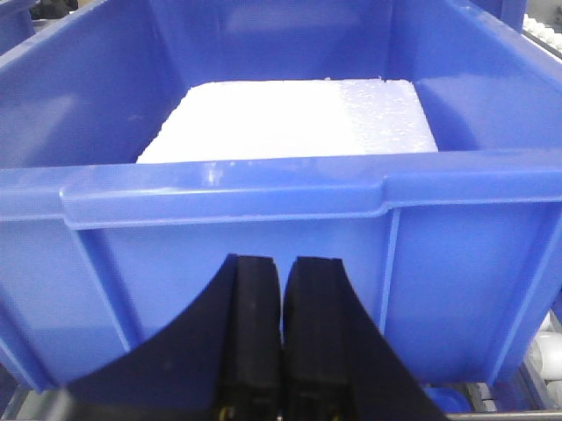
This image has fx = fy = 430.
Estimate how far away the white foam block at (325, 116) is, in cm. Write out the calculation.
Real span ≈ 26.3 cm
Edge pixels: (164, 123), (423, 113)
Span in the image = √((423 - 164)² + (123 - 113)²) = 259 px
Depth = focal length · real span / span in the image = 430 · 26.3 / 259 = 43.7 cm
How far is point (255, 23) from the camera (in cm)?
59.0
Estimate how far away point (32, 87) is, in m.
0.294
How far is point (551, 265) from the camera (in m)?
0.207
